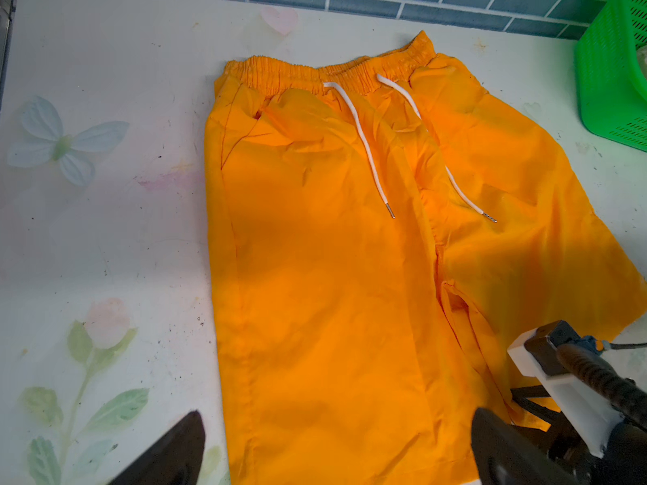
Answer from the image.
depth from camera for the spot at pixel (280,143)
Give it in centimeters. Leave out the unit. Answer: 33.5
how far away is the spot at pixel (465,205) from the camera in this shot
Give it in centimeters. Leave out the unit. Answer: 34.5
What distance separates the spot at pixel (487,456) from the camera in centimeters? Leave out the unit. Answer: 7.5
Let me know how far beyond the spot at pixel (486,338) the spot at pixel (532,192) sits along the viewing direction. Give it in centimeters. Leave out the unit. Answer: 6.8
what depth is the spot at pixel (491,230) at
Give it in centimeters. Leave out the unit. Answer: 34.0
For this image, determine the depth of the spot at pixel (632,253). Give it in centimeters. Leave out the unit. Answer: 41.3
